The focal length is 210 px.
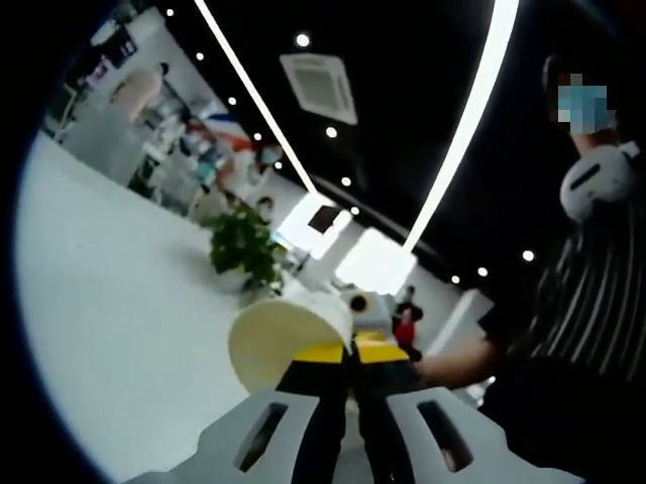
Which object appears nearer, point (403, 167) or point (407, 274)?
point (403, 167)

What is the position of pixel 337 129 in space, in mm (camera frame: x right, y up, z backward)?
(-130, 1890, -3050)

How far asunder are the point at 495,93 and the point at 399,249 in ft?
14.280

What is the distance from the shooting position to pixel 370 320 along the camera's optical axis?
0.265 metres

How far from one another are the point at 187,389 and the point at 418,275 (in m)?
5.283

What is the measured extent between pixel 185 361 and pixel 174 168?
8.234 ft

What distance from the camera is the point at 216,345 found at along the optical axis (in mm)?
416

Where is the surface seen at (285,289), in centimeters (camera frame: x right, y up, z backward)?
(-40.3, -27.6, -137.3)

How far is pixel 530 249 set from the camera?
246.1 centimetres

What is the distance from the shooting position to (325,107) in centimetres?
210.8

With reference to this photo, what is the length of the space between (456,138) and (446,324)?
4.436m

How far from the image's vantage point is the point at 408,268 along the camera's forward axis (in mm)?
5087

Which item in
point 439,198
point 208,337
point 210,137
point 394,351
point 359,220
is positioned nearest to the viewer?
point 394,351

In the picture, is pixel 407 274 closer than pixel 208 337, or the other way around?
pixel 208 337

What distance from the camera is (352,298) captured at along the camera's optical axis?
281 millimetres

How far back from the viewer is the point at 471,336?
414.2 centimetres

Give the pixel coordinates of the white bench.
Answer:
[100, 303]

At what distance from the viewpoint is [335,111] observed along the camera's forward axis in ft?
6.873
